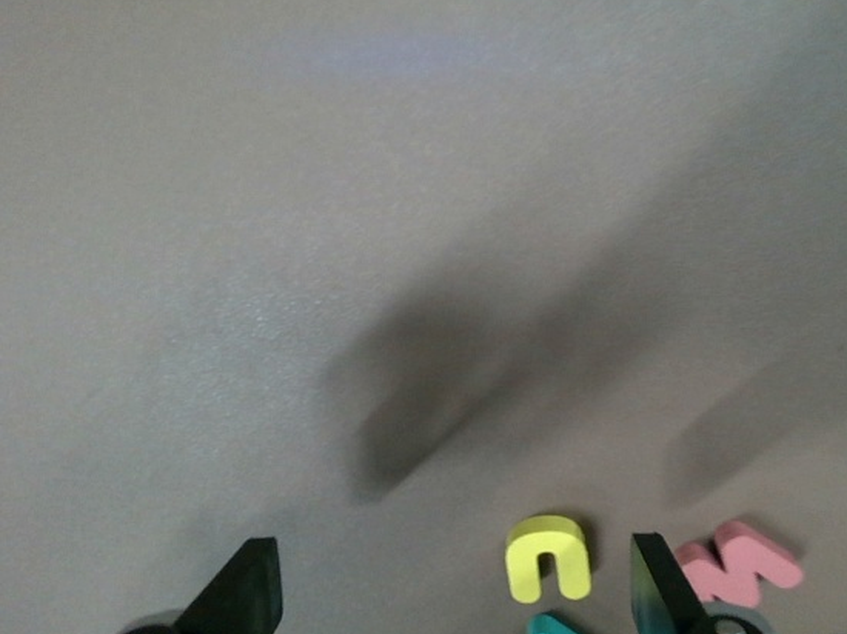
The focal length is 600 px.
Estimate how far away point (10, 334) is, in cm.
16.7
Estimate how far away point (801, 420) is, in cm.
16.4
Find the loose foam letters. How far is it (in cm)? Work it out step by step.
Location: (550, 534)
Edge pixels: (505, 562), (589, 554)
Size in pixels = √((589 - 505)² + (562 - 554)²) = 84 px
True size ≈ 2.5 cm
Depth = focal length × true size / size in pixels = 600 × 2.5 / 84 = 17.9 cm
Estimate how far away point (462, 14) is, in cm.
14.0
